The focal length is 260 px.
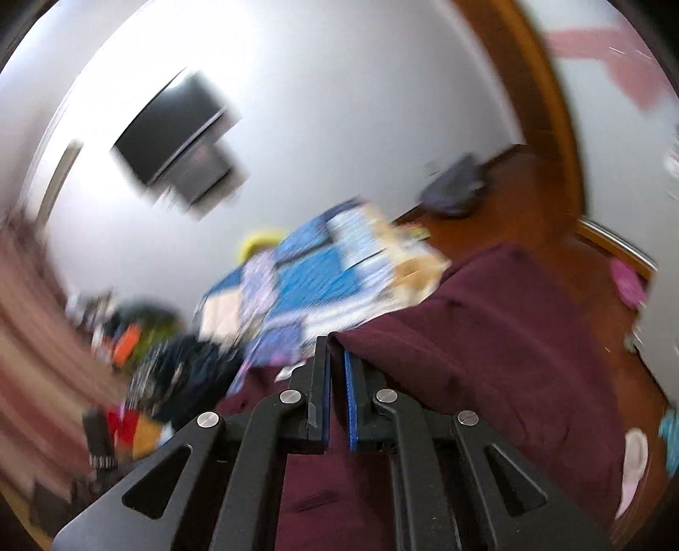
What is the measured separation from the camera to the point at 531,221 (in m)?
1.06

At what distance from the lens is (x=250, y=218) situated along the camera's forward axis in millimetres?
1566

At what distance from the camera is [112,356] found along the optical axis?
1302 millimetres

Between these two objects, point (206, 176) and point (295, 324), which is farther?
point (206, 176)

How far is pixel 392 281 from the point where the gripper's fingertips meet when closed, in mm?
504

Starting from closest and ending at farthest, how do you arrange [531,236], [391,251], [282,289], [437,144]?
[391,251]
[282,289]
[531,236]
[437,144]

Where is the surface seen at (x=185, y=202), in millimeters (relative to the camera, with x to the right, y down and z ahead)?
(-888, -478, 1368)

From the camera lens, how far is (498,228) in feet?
3.92

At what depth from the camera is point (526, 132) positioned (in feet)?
4.13

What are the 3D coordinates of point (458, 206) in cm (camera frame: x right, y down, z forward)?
(72.6, -43.0, 133.2)

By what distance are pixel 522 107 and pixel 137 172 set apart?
8.470ft

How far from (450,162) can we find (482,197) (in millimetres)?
372

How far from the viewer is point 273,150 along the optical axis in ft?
4.55

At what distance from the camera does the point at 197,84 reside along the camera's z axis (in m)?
1.04

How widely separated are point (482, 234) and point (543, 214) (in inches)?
15.54

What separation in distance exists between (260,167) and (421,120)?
107.1 cm

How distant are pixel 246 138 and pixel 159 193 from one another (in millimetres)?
675

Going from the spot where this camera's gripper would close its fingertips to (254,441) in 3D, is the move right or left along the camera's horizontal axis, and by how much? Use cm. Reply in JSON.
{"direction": "left", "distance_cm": 2.1}

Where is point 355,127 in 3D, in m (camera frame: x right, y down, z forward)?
(0.144, -0.930, 1.388)

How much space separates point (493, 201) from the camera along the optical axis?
53.83 inches

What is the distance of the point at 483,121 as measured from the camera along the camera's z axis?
4.658 feet

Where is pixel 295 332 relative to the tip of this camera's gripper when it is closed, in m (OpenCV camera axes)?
(-0.089, 0.086, 0.489)

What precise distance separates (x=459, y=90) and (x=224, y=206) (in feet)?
5.88

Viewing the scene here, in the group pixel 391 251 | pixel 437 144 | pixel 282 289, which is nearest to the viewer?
pixel 391 251

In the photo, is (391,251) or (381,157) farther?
(381,157)

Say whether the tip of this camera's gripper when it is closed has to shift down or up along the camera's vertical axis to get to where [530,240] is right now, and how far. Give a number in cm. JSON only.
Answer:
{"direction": "up", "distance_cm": 23.8}

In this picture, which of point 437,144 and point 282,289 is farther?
point 437,144
